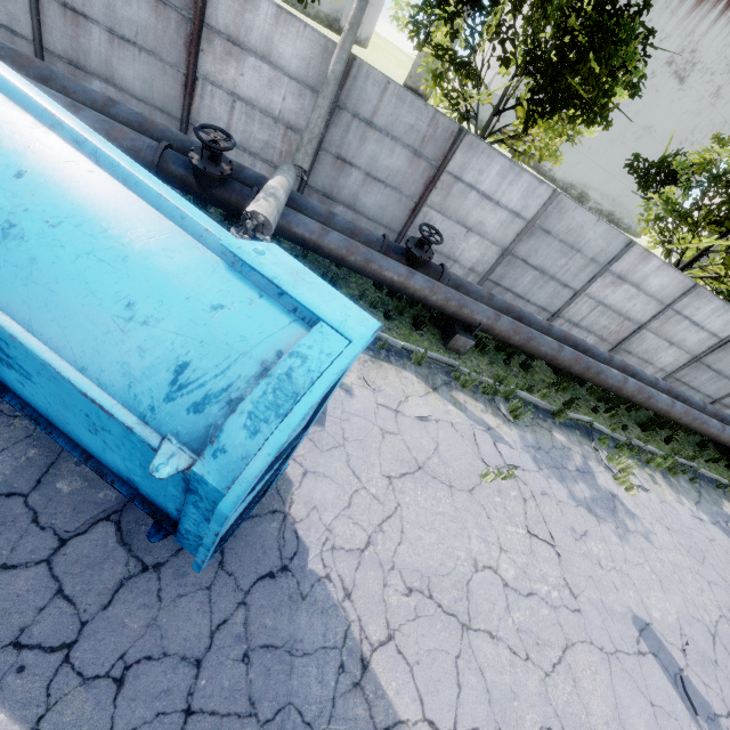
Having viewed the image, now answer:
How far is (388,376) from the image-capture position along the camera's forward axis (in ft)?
23.6

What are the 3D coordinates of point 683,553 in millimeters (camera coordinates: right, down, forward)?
(6936, 4107, 7941)

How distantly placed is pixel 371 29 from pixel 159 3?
3333 inches

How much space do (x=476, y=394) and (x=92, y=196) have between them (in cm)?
745

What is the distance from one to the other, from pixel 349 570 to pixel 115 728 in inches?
93.1

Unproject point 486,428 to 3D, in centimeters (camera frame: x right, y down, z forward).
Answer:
(253, 132, 759)

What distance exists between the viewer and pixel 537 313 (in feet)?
38.9

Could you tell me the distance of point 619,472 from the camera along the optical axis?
893cm

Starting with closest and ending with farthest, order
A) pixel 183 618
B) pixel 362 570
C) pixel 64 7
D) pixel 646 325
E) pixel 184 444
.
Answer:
pixel 184 444, pixel 183 618, pixel 362 570, pixel 64 7, pixel 646 325

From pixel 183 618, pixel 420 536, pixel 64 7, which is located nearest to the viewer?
pixel 183 618

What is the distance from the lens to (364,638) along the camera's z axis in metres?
3.99

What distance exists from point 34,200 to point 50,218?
18cm

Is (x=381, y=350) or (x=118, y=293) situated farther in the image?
(x=381, y=350)

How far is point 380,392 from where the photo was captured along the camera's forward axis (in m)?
6.74

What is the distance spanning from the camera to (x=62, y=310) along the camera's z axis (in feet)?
7.80

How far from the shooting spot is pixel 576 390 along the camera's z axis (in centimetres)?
1100

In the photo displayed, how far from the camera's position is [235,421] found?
2.20 m

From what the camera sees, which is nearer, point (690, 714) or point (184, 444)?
point (184, 444)

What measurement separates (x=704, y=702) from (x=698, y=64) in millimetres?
82822

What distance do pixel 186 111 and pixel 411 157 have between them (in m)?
5.22

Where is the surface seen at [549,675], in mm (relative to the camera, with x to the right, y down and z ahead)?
(2366, 3992, 4688)

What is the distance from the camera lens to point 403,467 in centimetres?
585

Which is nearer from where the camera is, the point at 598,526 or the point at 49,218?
the point at 49,218
